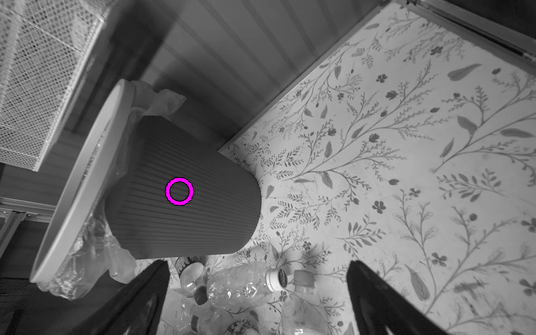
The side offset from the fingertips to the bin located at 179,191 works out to 11 cm to the left.
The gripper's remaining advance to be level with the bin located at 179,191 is 16 cm.
